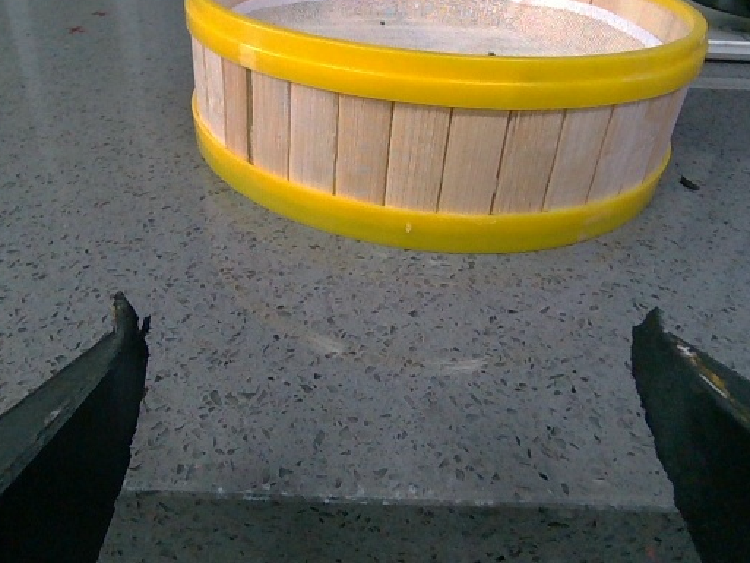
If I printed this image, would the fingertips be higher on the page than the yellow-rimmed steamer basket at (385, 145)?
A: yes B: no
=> B
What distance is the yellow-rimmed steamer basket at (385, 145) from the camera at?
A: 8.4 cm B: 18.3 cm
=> B
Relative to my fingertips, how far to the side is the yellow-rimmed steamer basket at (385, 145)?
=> 0.8 cm right
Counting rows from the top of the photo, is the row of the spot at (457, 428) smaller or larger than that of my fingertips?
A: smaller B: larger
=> B
